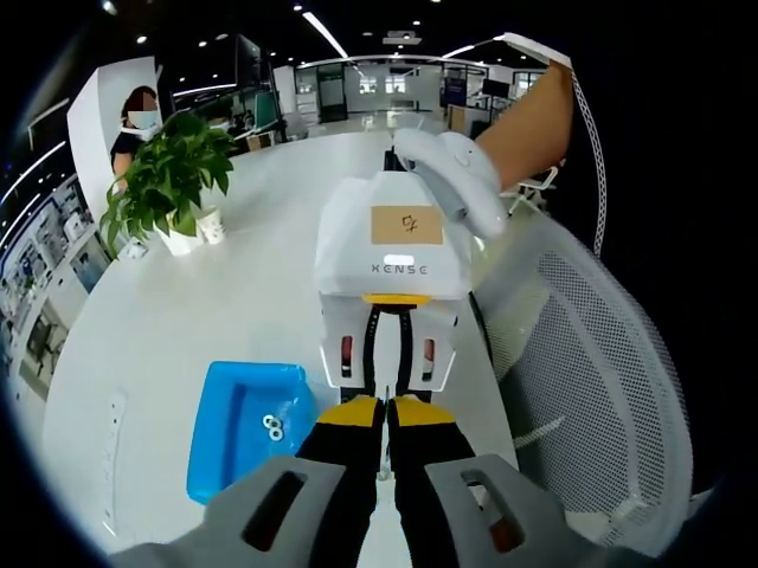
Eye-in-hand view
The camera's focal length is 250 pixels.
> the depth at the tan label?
0.087 m
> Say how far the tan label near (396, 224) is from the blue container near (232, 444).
0.292 m
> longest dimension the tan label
0.025 m
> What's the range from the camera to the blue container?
0.203 m
